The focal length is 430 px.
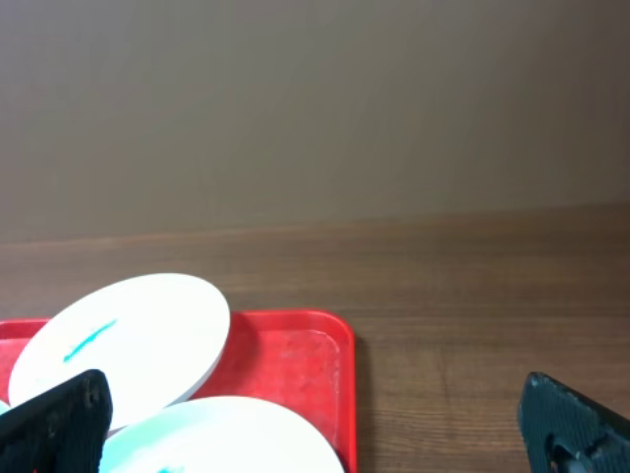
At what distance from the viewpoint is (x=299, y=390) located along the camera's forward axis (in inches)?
13.31

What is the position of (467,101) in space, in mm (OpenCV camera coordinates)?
(193, -170, 535)

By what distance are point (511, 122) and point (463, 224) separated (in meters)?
0.142

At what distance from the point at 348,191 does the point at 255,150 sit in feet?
0.463

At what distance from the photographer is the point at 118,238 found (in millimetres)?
656

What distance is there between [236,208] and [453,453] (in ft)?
1.463

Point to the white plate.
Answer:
(124, 344)

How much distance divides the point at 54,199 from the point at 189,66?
30.4 cm

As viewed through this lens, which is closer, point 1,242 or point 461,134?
point 461,134

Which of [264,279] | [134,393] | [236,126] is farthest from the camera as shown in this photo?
[236,126]

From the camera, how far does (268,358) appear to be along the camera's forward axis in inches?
14.84

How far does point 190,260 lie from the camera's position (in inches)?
22.27

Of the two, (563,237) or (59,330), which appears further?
(563,237)

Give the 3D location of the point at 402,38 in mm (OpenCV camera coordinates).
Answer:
(105, -237, 508)

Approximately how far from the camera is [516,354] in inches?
13.78

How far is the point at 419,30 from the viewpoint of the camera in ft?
1.649

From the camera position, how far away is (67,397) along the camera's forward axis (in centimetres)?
7.9

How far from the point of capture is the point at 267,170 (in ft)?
1.959
